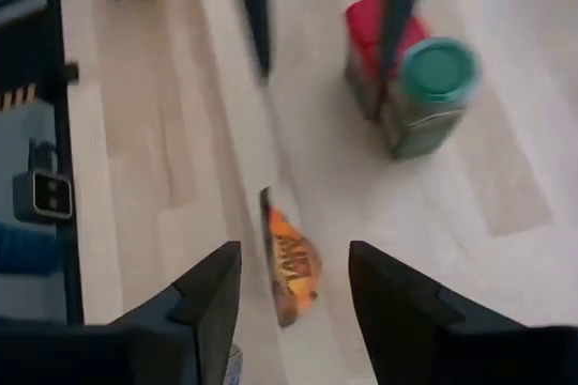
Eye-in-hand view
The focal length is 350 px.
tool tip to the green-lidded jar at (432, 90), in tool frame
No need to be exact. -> Right: 90 mm, up: 42 mm and forward: 117 mm
